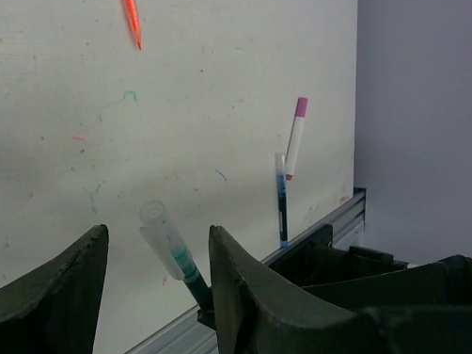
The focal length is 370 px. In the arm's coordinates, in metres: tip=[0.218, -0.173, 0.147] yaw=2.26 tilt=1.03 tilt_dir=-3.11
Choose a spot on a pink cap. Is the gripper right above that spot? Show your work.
Pink cap: at (302, 103)
Spot straight below the gripper: (18, 190)
Error right in the image ≈ 0.411 m
Error up in the image ≈ 0.085 m
Image right, in the arm's axes = (cos(yaw), sin(yaw)) = (cos(2.26), sin(2.26)) = (-0.636, 0.772)
Image up, in the arm's axes = (-sin(yaw), cos(yaw)) = (-0.772, -0.636)
Move = error right × image right + error up × image up = 0.411 × (-0.636, 0.772) + 0.085 × (-0.772, -0.636) = (-0.327, 0.263) m
Target = tip + move = (0.218, -0.173) + (-0.327, 0.263) = (-0.109, 0.090) m
Distance to move = √((-0.327)² + 0.263²) = 0.420 m
Lined up (within 0.02 m)? 0.420 ≥ 0.02, so no
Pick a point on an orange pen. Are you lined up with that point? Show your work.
Orange pen: at (131, 1)
Spot straight below the gripper: (18, 190)
Error right in the image ≈ 0.092 m
Error up in the image ≈ 0.145 m
Image right, in the arm's axes = (cos(yaw), sin(yaw)) = (cos(2.26), sin(2.26)) = (-0.636, 0.772)
Image up, in the arm's axes = (-sin(yaw), cos(yaw)) = (-0.772, -0.636)
Move = error right × image right + error up × image up = 0.092 × (-0.636, 0.772) + 0.145 × (-0.772, -0.636) = (-0.170, -0.021) m
Target = tip + move = (0.218, -0.173) + (-0.170, -0.021) = (0.048, -0.194) m
Distance to move = √((-0.170)² + (-0.021)²) = 0.171 m
Lined up (within 0.02 m)? 0.171 ≥ 0.02, so no
